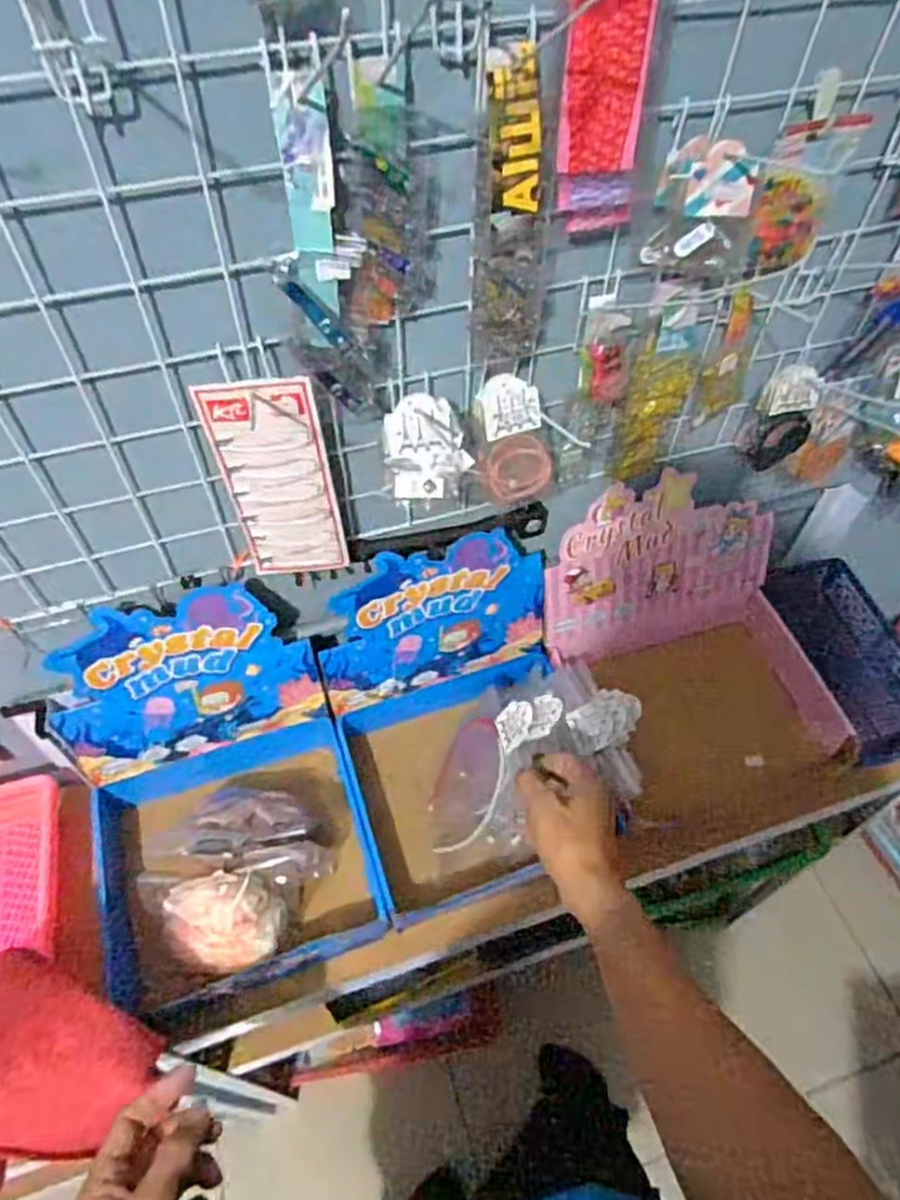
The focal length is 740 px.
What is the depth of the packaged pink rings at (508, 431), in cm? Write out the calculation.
Endpoints: (497, 374), (522, 503)
True span ≈ 11.0 cm
Apparent span = √((522 - 497)² + (503 - 374)²) = 131 px
Depth = focal length · true span / apparent span = 740 · 11.0 / 131 = 62.1 cm
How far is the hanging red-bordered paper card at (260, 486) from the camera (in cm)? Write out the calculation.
Endpoints: (248, 381), (292, 575)
True span ≈ 16.2 cm
Apparent span = √((292 - 248)² + (575 - 381)²) = 199 px
Depth = focal length · true span / apparent span = 740 · 16.2 / 199 = 60.2 cm
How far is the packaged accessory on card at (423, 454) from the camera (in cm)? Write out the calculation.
Endpoints: (426, 393), (426, 502)
True span ≈ 8.7 cm
Apparent span = 502 - 393 = 109 px
Depth = focal length · true span / apparent span = 740 · 8.7 / 109 = 59.1 cm
